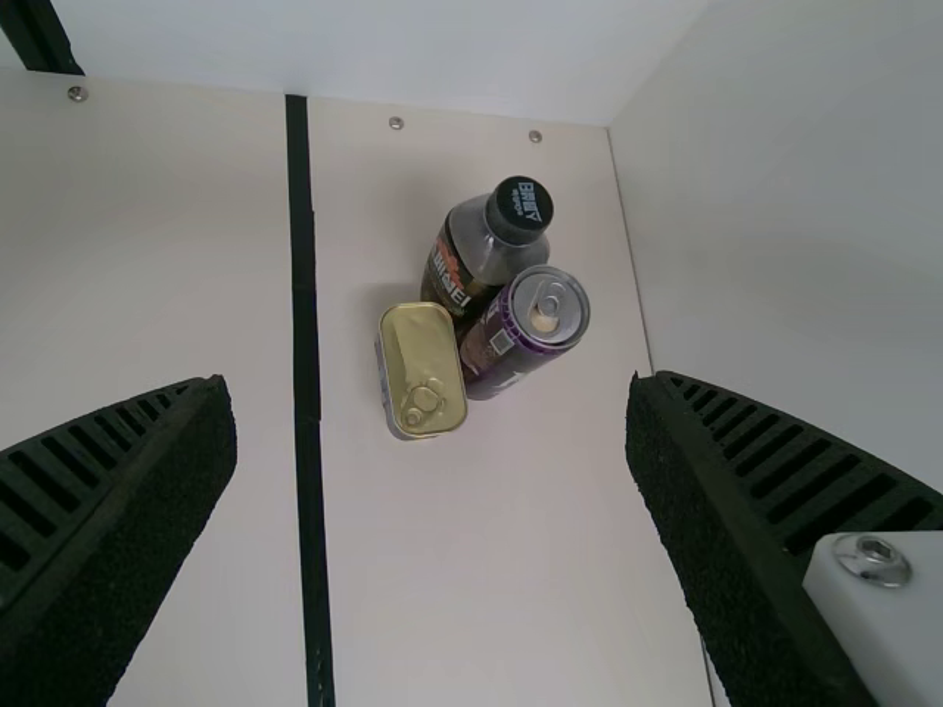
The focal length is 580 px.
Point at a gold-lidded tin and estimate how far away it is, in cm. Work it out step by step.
Position in the image: (417, 352)
Opposite edges: (407, 304), (431, 436)
Apparent span = sqrt((431 - 407)^2 + (436 - 304)^2) = 134 px
Real span ≈ 10.0 cm
Distance from the camera = focal length * real span / apparent span = 580 * 10.0 / 134 = 43.3 cm
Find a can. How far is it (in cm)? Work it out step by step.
Position in the image: (535, 320)
Opposite edges: (496, 297), (539, 365)
Apparent span = sqrt((539 - 496)^2 + (365 - 297)^2) = 80 px
Real span ≈ 5.1 cm
Distance from the camera = focal length * real span / apparent span = 580 * 5.1 / 80 = 37.0 cm
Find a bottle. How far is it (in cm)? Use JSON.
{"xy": [492, 239], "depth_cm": 36.9}
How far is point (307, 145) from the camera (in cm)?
50.5
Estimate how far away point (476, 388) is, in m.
0.450
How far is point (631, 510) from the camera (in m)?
0.497
